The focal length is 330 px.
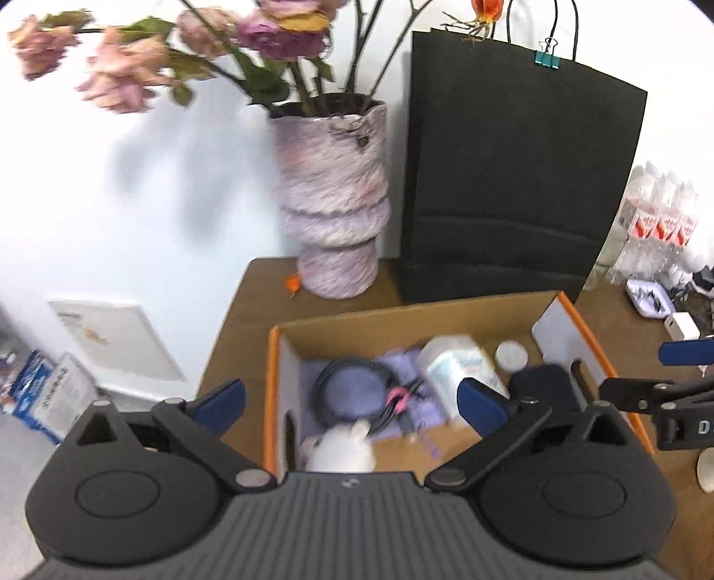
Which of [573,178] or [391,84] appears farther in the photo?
[391,84]

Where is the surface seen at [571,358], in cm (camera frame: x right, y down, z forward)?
(24.7, 6.8, 31.3)

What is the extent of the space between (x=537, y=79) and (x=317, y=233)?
29.0 cm

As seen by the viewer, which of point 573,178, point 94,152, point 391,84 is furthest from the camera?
point 94,152

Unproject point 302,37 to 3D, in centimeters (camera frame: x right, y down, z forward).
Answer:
(-3.2, -16.4, 16.1)

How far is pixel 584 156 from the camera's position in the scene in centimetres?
27.1

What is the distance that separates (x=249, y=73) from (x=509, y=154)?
0.265 m

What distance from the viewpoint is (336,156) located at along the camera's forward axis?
0.295 m

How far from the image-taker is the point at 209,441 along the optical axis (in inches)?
2.81

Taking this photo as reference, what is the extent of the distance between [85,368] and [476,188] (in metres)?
1.426

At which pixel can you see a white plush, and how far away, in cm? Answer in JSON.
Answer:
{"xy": [344, 451], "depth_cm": 25.0}

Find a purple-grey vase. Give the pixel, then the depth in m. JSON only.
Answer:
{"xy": [335, 201], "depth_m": 0.327}

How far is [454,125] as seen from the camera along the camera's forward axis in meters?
0.281

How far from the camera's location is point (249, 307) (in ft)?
1.448

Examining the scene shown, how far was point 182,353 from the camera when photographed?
79.3cm

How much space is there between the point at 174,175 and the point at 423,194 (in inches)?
15.09

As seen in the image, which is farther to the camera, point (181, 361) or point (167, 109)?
point (181, 361)

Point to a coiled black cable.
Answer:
(353,384)

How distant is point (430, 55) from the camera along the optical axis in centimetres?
23.9

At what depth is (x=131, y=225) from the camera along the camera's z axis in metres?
0.518

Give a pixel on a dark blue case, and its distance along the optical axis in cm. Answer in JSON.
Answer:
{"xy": [540, 384], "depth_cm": 30.0}

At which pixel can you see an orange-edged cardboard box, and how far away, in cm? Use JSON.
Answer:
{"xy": [402, 312], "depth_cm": 33.3}
